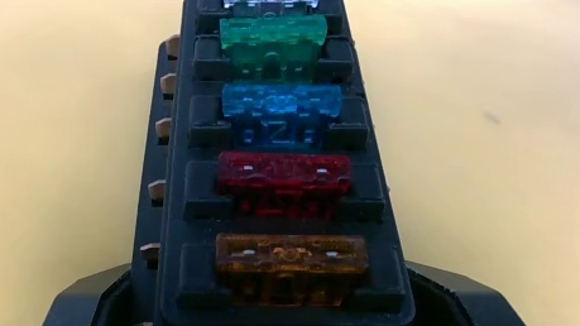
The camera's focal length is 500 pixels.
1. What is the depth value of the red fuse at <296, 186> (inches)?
The depth is 3.0 in.
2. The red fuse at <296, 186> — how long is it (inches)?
I make the red fuse at <296, 186> about 0.8 in.
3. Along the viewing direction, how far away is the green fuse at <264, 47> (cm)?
The green fuse at <264, 47> sits about 9.7 cm away.
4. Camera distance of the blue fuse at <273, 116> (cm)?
8.7 cm, roughly.
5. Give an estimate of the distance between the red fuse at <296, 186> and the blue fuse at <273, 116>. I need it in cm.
~1.8 cm
